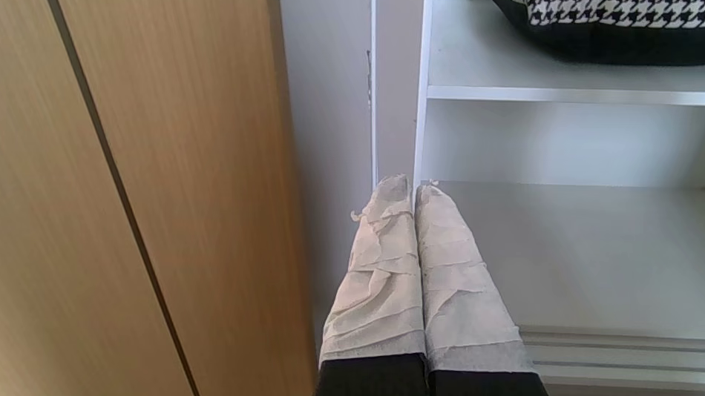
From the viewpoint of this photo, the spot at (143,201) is 16.5 in away.
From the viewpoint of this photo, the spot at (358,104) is 20.2 in away.
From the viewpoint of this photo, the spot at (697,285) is 36.8 in away.
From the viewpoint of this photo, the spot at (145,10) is 12.9 in away.
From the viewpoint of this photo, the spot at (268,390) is 23.2 in away.
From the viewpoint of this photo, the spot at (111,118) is 14.7 in away.
